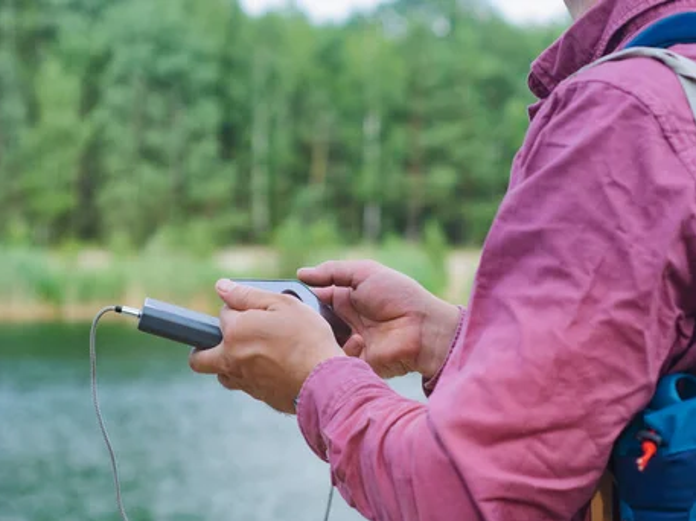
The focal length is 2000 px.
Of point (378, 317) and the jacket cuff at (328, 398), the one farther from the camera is point (378, 317).
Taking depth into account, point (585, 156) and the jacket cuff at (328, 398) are 0.33 m apart.
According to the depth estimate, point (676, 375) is 1.75 m from the camera.
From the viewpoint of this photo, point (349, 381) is 1.82 m away.
